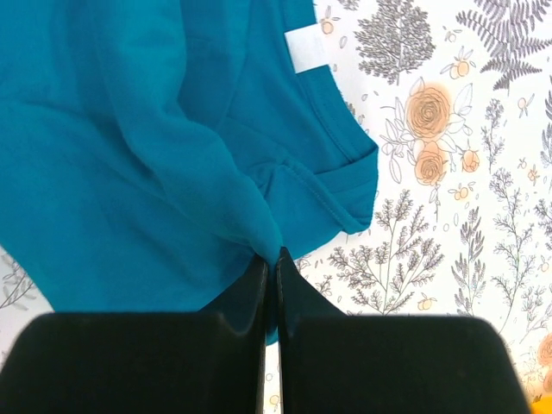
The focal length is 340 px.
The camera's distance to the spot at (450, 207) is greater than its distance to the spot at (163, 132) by 118 millimeters.
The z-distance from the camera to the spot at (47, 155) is 182 millimeters.
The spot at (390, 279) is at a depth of 278 millimeters.
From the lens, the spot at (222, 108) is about 211 millimeters away.
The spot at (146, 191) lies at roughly 188 millimeters from the camera.
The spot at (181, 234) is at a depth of 190 millimeters.
